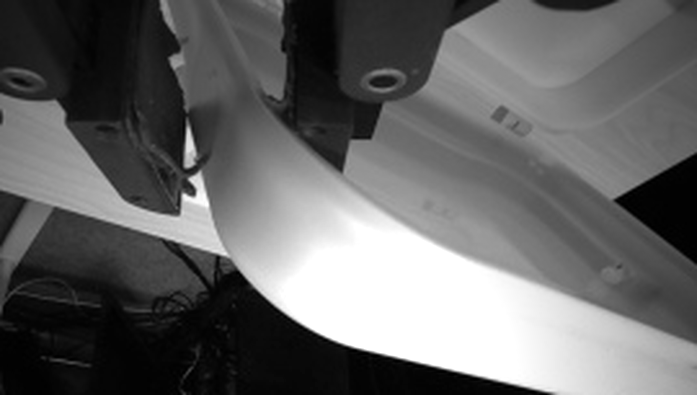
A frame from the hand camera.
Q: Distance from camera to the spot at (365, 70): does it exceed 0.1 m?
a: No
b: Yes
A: a
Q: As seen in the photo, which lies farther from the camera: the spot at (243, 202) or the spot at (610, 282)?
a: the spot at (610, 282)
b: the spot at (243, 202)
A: a
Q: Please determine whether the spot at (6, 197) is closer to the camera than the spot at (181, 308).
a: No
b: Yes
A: b
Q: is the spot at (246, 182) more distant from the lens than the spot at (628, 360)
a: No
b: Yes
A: a
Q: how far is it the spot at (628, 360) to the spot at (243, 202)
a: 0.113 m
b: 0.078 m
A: b
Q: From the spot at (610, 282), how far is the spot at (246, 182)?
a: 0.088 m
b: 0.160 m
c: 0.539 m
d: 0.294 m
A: b
